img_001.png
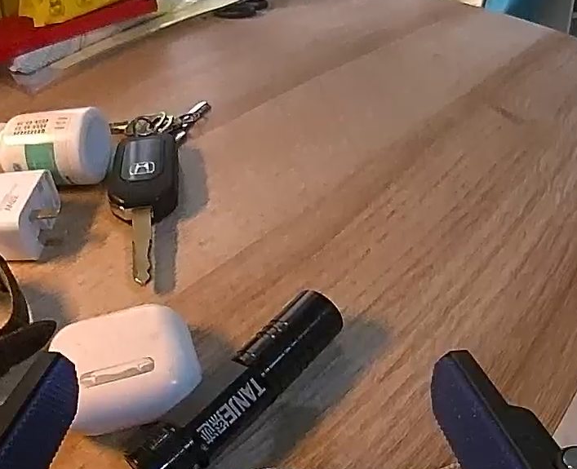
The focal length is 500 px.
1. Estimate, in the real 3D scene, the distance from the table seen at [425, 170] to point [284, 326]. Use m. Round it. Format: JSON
{"answer_m": 0.14}
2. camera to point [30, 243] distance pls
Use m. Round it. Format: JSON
{"answer_m": 0.21}
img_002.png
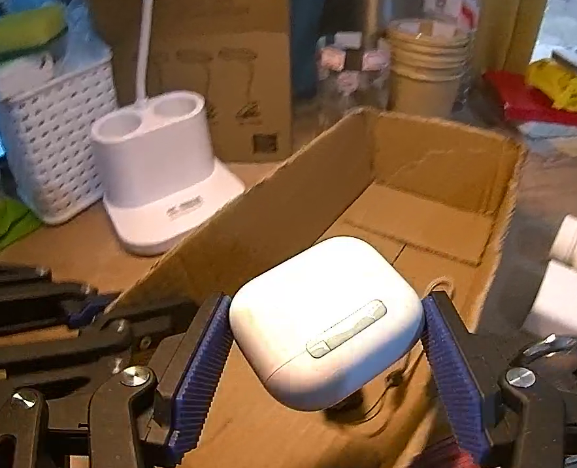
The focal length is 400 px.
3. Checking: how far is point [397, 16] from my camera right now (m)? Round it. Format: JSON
{"answer_m": 0.33}
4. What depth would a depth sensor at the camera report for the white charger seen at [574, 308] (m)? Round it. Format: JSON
{"answer_m": 0.18}
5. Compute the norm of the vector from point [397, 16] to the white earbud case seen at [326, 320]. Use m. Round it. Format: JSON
{"answer_m": 0.33}
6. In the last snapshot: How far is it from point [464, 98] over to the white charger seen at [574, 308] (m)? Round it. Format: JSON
{"answer_m": 0.29}
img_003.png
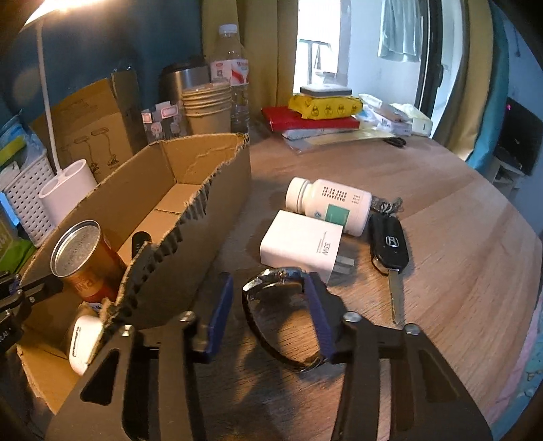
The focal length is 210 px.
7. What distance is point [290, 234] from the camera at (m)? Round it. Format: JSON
{"answer_m": 0.16}
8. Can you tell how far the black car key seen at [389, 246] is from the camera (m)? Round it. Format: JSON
{"answer_m": 0.16}
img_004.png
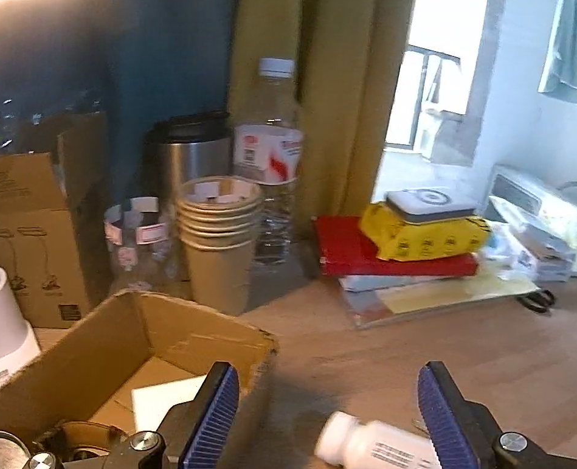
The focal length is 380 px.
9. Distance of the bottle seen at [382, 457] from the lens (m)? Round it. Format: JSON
{"answer_m": 0.18}
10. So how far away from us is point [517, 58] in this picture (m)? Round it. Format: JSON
{"answer_m": 1.78}
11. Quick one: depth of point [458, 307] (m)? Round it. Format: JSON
{"answer_m": 0.37}
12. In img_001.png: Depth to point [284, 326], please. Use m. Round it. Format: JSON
{"answer_m": 0.17}
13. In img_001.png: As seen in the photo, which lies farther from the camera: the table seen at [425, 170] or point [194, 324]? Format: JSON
{"answer": "table seen at [425, 170]"}
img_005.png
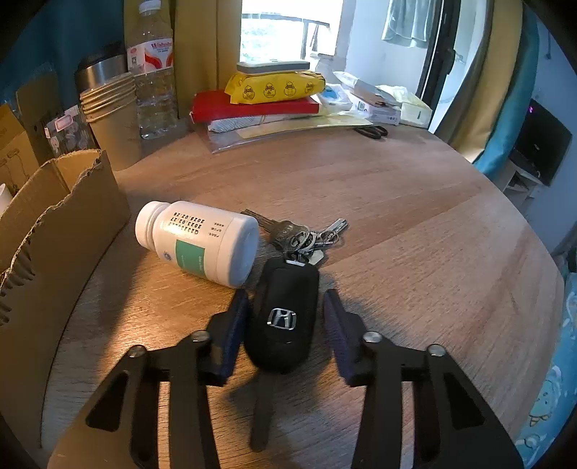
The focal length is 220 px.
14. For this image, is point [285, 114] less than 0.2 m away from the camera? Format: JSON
{"answer": false}
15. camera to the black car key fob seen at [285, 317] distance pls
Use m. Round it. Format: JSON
{"answer_m": 0.11}
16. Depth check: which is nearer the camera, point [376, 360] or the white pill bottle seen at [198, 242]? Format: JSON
{"answer": "point [376, 360]"}
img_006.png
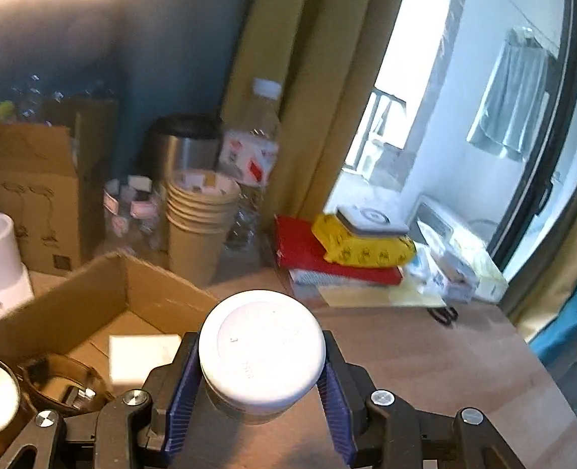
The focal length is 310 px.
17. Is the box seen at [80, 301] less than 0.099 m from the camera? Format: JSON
{"answer": false}
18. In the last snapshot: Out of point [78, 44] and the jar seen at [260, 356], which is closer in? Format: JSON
{"answer": "jar seen at [260, 356]"}
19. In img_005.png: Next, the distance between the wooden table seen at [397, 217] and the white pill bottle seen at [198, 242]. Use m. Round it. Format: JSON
{"answer_m": 0.17}
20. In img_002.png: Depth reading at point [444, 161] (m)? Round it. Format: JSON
{"answer_m": 0.28}
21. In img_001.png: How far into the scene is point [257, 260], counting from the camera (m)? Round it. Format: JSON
{"answer_m": 0.22}
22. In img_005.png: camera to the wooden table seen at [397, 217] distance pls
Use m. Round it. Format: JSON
{"answer_m": 0.18}
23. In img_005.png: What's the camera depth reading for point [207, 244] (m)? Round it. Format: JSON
{"answer_m": 0.10}
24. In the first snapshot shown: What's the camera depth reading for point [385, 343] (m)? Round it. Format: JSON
{"answer_m": 0.18}
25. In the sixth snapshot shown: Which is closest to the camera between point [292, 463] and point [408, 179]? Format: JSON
{"answer": "point [292, 463]"}
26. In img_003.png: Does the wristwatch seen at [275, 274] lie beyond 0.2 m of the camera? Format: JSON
{"answer": false}
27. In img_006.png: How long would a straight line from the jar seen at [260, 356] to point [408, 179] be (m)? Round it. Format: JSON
{"answer_m": 2.38}
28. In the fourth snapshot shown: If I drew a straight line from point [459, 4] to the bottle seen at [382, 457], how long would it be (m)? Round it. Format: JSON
{"answer_m": 2.30}
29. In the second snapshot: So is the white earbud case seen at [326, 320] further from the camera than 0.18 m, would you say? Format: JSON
{"answer": false}
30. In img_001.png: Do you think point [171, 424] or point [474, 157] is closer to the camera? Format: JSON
{"answer": "point [171, 424]"}
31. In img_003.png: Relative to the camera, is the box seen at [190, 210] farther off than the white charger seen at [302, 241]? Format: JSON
{"answer": false}
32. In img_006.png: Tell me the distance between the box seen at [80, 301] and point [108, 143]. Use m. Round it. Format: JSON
{"answer_m": 0.19}
